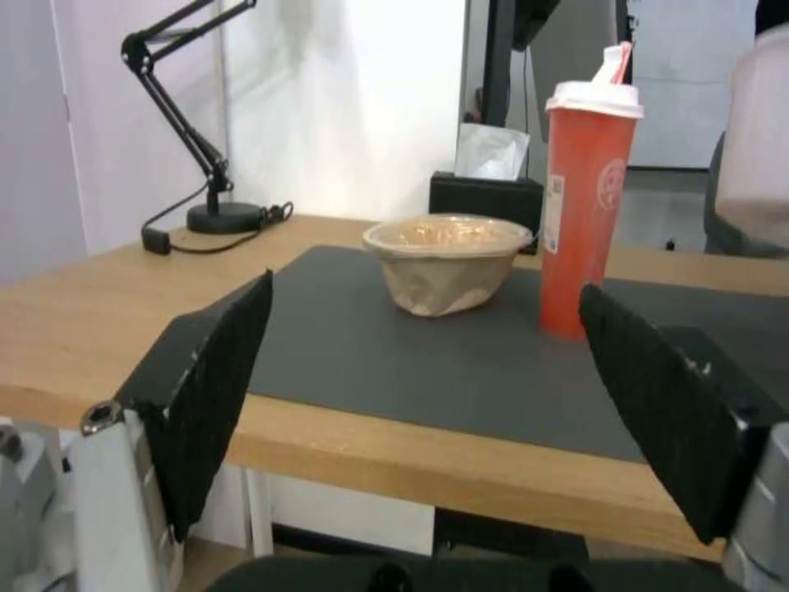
What's the depth of the cup seen at (592, 116) in this frame? Give it in cm.
approximately 36 cm
To pick up the bowl seen at (445, 261), how wide is it across? Give it in cm.
approximately 15 cm
How far away from the viewer does the bowl seen at (445, 261) sit? Give it in cm.
approximately 40 cm
